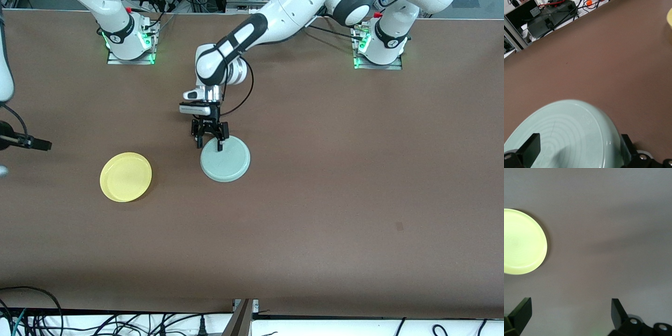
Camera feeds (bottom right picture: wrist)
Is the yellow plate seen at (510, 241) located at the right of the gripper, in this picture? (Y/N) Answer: N
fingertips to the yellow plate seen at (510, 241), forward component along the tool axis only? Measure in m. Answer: 0.217m
